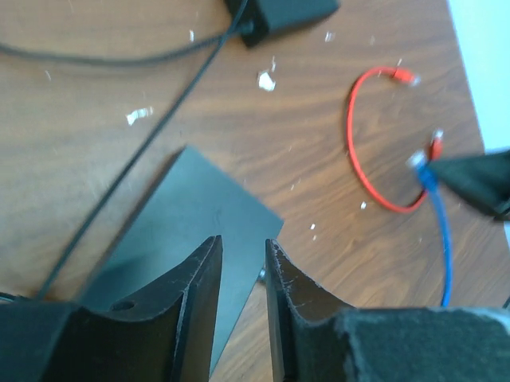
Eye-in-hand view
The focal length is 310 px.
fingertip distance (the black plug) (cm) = 20
